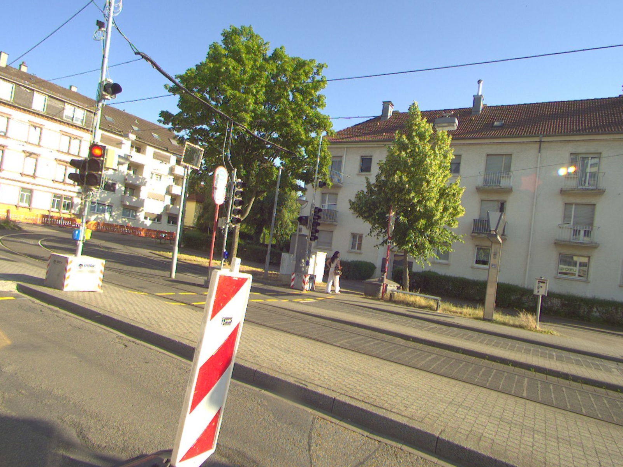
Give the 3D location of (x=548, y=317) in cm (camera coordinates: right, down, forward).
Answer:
(1165, 397, 1852)

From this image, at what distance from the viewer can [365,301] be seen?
14.1 metres

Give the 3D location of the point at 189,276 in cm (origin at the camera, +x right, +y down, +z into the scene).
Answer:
(-469, 161, 1483)

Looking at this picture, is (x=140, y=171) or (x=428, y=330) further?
(x=140, y=171)

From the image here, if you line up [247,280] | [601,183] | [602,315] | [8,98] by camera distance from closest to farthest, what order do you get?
[247,280]
[602,315]
[601,183]
[8,98]

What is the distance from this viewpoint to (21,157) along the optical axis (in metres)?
41.4

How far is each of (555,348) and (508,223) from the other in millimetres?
15453

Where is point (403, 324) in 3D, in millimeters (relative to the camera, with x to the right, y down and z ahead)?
(2587, 2446, 10612)

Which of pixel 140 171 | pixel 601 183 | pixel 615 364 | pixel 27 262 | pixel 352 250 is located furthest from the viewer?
pixel 140 171

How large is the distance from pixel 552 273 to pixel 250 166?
1839 cm

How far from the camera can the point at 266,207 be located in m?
40.0

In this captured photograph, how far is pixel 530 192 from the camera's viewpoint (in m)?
23.4

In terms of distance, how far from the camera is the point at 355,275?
82.4ft

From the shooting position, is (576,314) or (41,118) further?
(41,118)

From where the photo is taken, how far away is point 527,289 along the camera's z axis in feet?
63.8

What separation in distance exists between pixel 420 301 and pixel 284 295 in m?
5.25

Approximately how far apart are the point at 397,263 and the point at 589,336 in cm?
1506

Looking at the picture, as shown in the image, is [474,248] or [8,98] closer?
[474,248]

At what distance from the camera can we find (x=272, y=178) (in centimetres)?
1918

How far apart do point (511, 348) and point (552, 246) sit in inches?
649

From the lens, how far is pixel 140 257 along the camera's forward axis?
800 inches

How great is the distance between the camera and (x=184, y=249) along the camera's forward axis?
32368 millimetres

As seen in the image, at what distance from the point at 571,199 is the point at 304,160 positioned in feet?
51.9
